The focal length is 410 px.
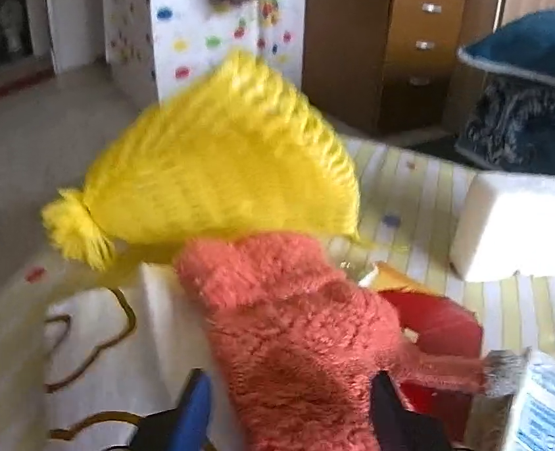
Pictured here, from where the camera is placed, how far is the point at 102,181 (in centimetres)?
20.3

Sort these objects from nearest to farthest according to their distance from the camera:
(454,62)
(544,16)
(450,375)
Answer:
1. (450,375)
2. (544,16)
3. (454,62)

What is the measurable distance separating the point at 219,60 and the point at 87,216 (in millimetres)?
1283

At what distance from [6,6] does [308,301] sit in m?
4.387

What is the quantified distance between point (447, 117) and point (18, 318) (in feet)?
5.230

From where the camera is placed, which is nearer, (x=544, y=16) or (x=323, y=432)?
(x=323, y=432)

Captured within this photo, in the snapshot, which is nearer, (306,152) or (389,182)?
(306,152)

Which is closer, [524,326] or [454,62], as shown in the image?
[524,326]

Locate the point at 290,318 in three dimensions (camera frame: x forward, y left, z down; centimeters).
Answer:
(14.9, -0.5, 3.5)

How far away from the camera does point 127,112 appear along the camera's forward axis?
162.3cm

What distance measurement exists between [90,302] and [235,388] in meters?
0.104

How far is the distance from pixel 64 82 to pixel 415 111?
2.029 meters

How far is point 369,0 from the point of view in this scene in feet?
3.811

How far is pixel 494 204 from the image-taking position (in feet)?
0.676

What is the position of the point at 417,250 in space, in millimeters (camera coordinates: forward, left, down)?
(263, -94, 15)

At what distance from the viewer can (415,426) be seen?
8.1 centimetres

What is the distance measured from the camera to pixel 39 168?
1263 mm

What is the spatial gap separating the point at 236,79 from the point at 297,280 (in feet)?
0.281

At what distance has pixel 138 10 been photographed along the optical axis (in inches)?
48.83

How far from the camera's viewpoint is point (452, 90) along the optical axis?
1.413 meters

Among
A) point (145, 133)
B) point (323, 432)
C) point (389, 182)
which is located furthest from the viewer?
point (389, 182)

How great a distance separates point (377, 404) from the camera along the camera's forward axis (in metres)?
0.098

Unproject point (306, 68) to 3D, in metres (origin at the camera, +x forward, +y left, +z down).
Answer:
(1.549, -0.112, -0.636)
